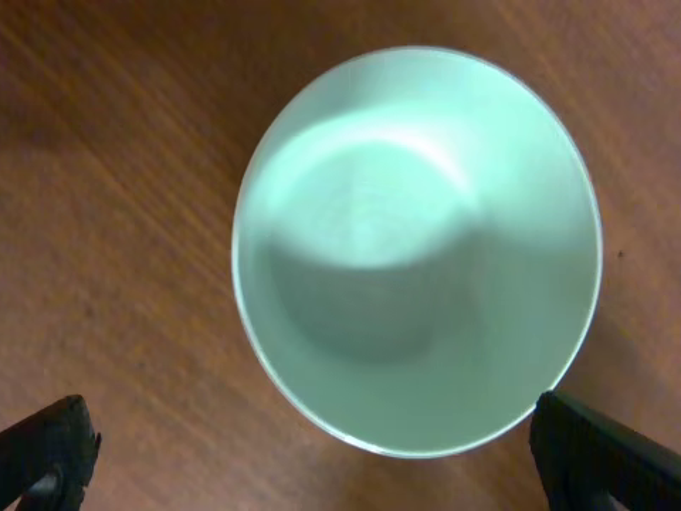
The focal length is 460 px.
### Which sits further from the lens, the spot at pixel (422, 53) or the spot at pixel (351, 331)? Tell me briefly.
The spot at pixel (351, 331) is more distant.

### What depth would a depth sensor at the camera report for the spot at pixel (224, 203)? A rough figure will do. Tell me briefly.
Roughly 17 centimeters.

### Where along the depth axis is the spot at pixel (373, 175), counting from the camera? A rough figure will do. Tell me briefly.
That's 18 centimeters.

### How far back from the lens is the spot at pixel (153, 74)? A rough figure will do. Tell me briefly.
16 centimeters.

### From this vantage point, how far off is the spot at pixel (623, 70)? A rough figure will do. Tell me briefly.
I'd estimate 23 centimeters.

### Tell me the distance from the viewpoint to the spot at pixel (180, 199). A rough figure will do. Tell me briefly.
Depth: 16 centimeters.

